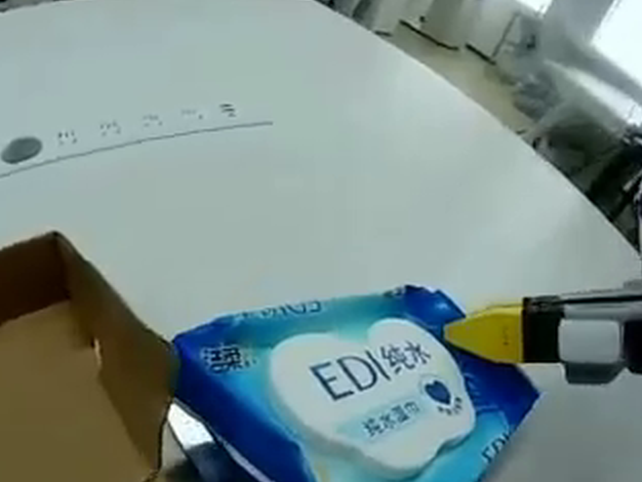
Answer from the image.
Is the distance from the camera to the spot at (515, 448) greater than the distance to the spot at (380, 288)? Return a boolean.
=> False
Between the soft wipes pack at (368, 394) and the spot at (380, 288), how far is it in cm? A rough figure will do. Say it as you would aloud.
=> Sixteen centimetres
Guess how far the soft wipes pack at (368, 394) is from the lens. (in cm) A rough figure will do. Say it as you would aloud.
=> Fifteen centimetres
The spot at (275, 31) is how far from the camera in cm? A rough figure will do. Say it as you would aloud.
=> Sixty-nine centimetres
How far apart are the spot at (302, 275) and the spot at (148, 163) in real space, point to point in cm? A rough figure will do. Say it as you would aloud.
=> Seventeen centimetres
